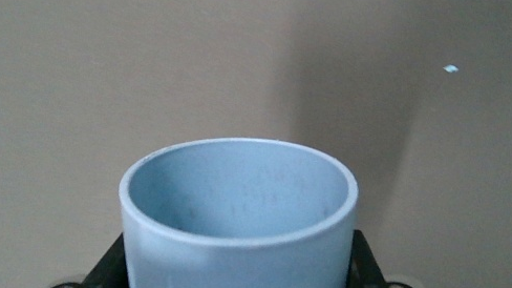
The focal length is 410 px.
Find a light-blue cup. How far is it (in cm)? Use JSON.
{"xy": [238, 224], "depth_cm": 17.4}
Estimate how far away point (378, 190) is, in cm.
27.3
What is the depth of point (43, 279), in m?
0.29
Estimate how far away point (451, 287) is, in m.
0.27
